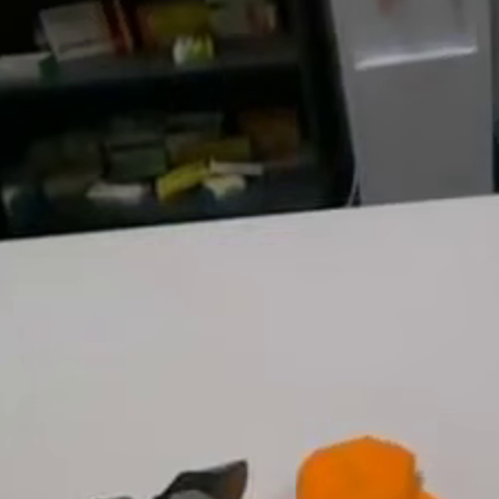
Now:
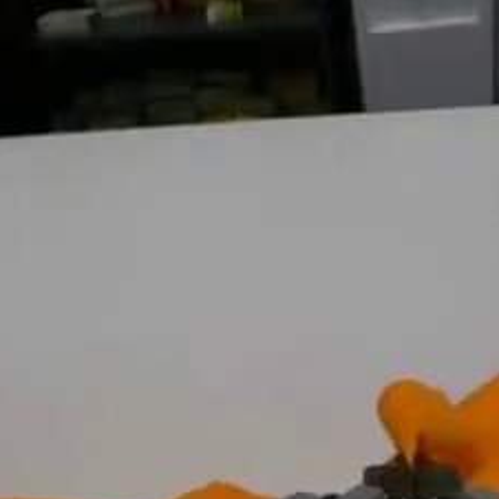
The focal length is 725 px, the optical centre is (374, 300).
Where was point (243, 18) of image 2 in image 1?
[215, 56]
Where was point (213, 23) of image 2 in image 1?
[180, 62]
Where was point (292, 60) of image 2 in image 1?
[269, 98]
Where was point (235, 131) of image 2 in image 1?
[220, 238]
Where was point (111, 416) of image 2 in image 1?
out of view
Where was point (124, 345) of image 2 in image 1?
out of view
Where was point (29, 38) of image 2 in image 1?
out of view
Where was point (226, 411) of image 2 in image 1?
out of view
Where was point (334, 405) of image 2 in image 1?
out of view
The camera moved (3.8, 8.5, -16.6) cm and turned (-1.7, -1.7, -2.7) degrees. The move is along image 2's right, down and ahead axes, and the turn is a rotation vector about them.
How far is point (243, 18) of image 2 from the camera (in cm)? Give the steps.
In image 1: (215, 56)
Lens distortion: small
With the camera's turn undone = (215, 56) rotated by (1.7, 1.7, 2.7) degrees = (248, 27)
Disparity in y = 27 - 18 = 9 px, too small to triangulate
Estimated depth ≈ 165.8 cm
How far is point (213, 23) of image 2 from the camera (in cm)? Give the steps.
In image 1: (180, 62)
Lens distortion: small
With the camera's turn undone = (180, 62) rotated by (1.7, 1.7, 2.7) degrees = (213, 31)
Disparity in y = 31 - 23 = 8 px, too small to triangulate
Estimated depth ≈ 165.0 cm
